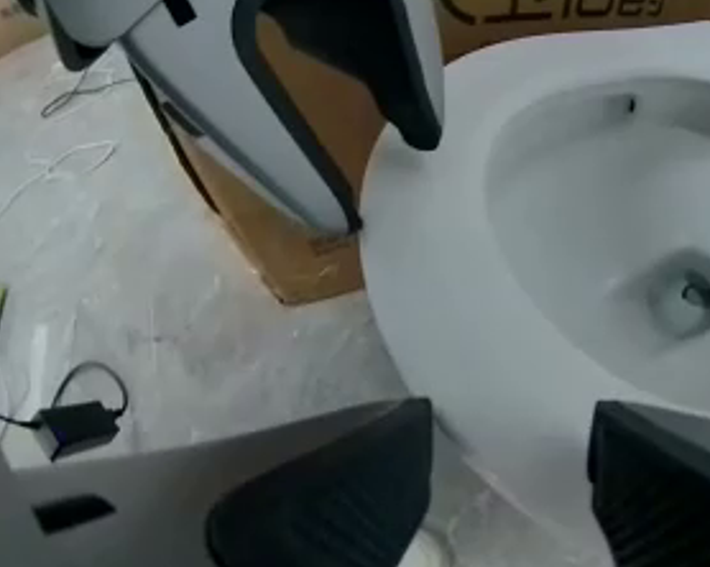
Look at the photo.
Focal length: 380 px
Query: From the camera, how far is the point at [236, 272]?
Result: ~713 mm
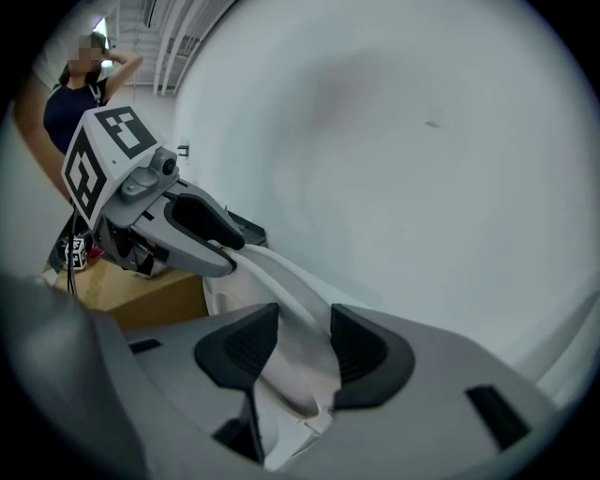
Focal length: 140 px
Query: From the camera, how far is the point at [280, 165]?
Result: ~385 mm
